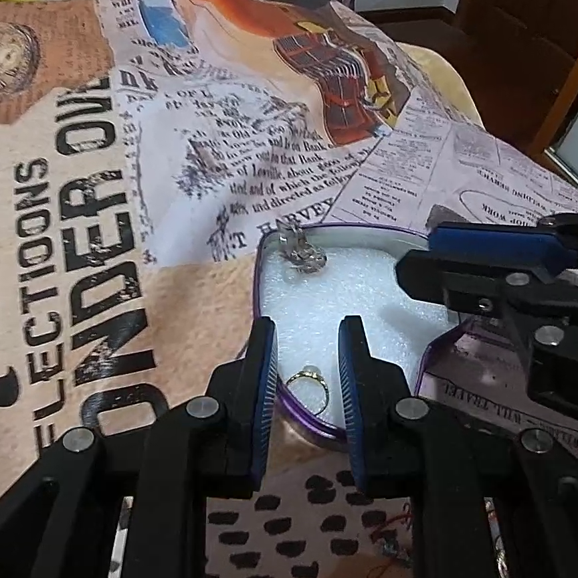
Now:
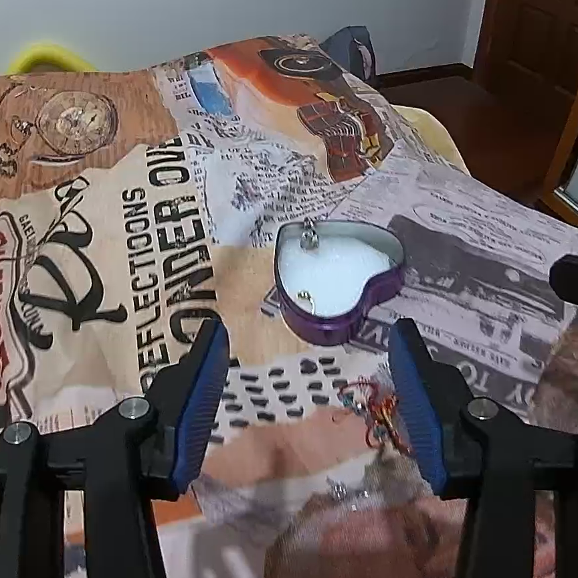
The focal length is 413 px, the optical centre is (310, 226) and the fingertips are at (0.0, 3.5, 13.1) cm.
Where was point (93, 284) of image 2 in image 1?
out of view
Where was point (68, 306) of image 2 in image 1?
out of view
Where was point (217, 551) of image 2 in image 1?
out of view
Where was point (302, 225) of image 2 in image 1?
[296, 234]
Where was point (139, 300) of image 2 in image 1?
[35, 361]
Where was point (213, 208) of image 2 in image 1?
[149, 192]
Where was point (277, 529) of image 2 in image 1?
out of view
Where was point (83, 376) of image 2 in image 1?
out of view
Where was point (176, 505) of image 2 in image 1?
out of view
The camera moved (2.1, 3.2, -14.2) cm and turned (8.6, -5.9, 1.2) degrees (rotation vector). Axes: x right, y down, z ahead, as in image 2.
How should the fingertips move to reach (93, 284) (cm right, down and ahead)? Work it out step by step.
Same point in image 1: out of view, so can't triangulate
Depth by eye ≈ 29.5 cm
Right of the camera ≈ -17.4 cm
Down from the camera ≈ 4.7 cm
Offset = (right, down, depth) − fingertips = (-17.4, 4.7, 29.5) − (0.0, 3.5, 13.1) = (-17.4, 1.2, 16.4) cm
Between the fingers? no
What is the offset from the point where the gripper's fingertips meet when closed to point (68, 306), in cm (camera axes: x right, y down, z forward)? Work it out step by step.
Same point in image 1: out of view, so can't triangulate
Depth by eye ≈ 27.0 cm
Right of the camera ≈ -18.4 cm
Down from the camera ≈ 6.0 cm
Offset = (right, down, depth) − fingertips = (-18.4, 6.0, 27.0) − (0.0, 3.5, 13.1) = (-18.4, 2.5, 13.9) cm
Between the fingers? no
